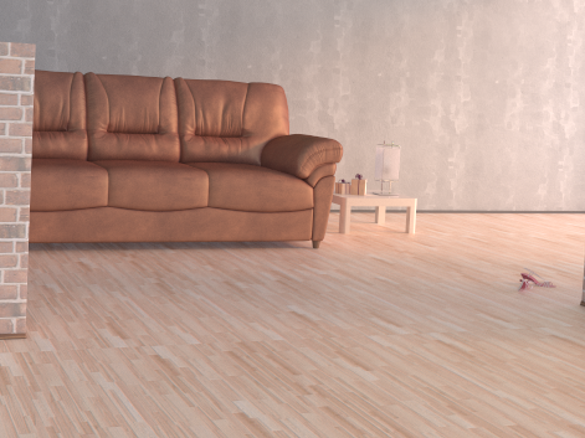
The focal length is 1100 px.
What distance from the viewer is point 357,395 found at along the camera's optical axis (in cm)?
350

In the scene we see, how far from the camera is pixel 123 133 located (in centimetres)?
676

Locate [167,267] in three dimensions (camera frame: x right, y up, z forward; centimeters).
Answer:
(-63, -24, 566)

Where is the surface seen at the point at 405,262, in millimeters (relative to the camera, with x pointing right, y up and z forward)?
(636, -243, 6178)

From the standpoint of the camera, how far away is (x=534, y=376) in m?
3.82

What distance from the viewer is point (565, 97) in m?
9.04

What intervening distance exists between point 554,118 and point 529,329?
4784 millimetres

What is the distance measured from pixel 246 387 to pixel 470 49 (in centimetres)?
567

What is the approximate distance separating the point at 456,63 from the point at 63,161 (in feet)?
11.9

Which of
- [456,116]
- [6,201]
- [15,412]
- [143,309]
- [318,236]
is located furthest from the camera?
[456,116]

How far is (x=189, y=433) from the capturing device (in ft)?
10.1

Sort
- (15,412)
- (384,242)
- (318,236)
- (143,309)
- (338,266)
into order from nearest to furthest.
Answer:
(15,412) < (143,309) < (338,266) < (318,236) < (384,242)

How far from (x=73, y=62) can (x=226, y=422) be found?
489cm

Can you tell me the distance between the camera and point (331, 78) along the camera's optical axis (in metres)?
8.27

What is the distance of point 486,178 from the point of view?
29.1 ft

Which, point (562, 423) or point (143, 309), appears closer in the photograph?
point (562, 423)

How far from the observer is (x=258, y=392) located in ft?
11.4

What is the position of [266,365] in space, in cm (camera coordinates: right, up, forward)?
(-9, -50, 382)

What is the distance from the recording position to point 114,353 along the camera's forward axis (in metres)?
3.90

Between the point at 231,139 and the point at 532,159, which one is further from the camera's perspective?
the point at 532,159

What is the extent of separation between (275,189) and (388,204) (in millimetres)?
1227

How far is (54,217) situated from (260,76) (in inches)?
101
